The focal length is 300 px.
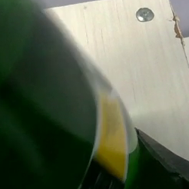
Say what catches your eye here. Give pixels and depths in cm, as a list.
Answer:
- board [150,61]: 20.1 cm

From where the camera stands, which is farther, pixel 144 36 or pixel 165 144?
pixel 144 36

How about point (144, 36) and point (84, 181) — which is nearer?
point (84, 181)

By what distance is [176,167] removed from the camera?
0.312ft

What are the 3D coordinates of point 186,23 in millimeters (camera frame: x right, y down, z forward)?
(171, -134, 587)

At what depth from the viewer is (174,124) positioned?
0.599 ft

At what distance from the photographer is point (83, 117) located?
104mm

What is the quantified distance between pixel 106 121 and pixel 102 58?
0.10 meters

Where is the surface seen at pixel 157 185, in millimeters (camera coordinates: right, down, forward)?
(21, 31, 103)

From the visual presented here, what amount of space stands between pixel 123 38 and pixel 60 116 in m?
0.12

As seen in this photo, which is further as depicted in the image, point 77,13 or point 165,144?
point 77,13

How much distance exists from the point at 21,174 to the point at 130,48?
0.14 meters

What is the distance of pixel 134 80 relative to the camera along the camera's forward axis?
0.641 ft

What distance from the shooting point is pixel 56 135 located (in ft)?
0.31

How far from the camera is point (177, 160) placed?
0.337ft

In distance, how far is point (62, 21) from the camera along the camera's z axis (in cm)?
21.6

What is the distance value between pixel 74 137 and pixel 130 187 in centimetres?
3.3

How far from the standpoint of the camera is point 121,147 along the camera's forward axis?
113 mm
